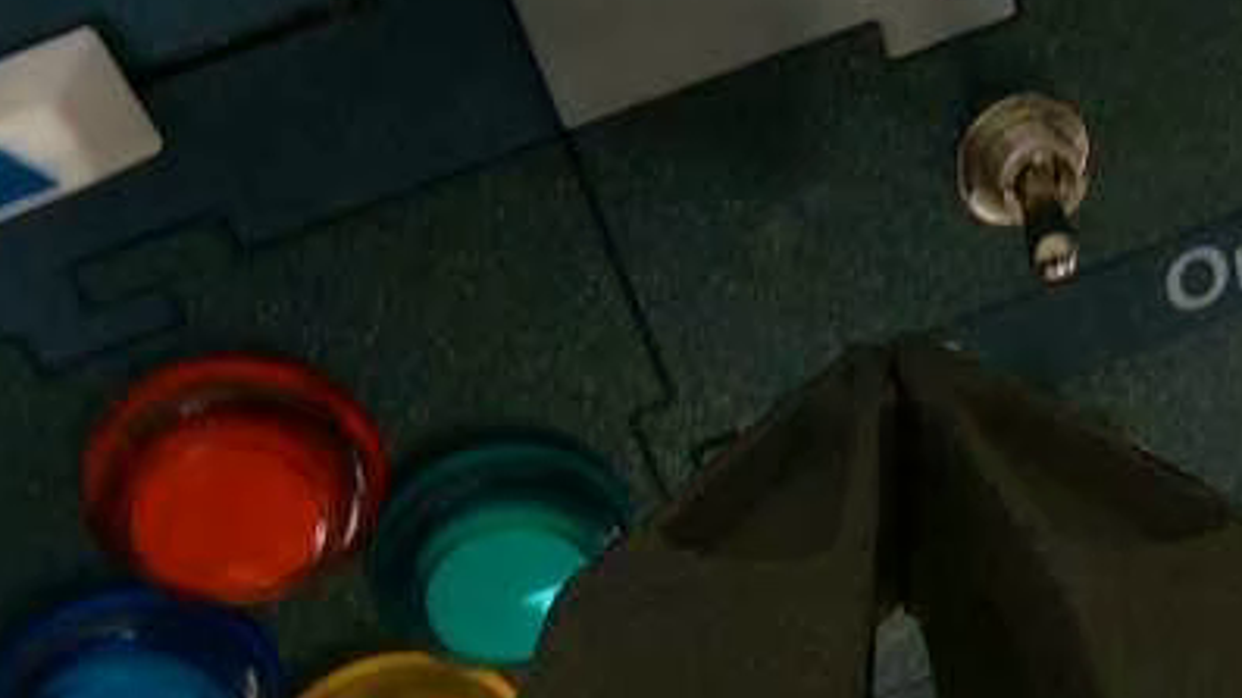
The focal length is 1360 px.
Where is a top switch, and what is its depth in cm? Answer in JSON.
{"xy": [1024, 167], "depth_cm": 16.0}
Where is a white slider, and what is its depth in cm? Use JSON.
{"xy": [29, 126], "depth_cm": 12.1}
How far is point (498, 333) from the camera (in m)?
0.16
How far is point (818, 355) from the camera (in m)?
0.17
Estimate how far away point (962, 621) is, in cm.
11.4
